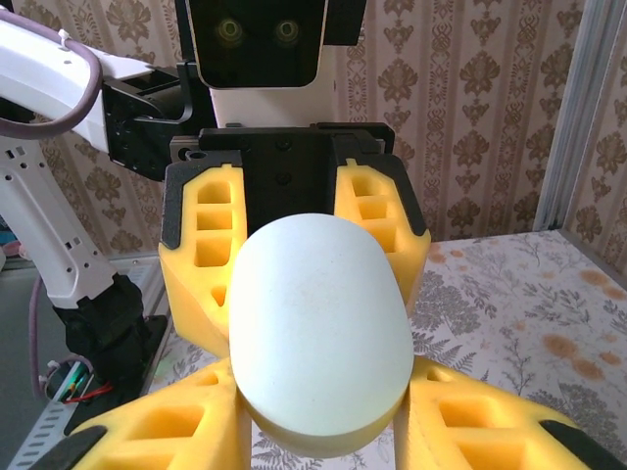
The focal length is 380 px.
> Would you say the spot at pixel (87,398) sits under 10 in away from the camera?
No.
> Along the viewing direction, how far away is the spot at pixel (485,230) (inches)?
32.3 in from the camera.
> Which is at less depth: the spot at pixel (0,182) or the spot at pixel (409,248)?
The closer one is the spot at pixel (409,248).
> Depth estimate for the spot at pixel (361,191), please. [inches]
That's 5.7 in.
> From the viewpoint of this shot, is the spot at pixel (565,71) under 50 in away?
Yes.
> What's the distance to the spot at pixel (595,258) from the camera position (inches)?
25.7 in or so.
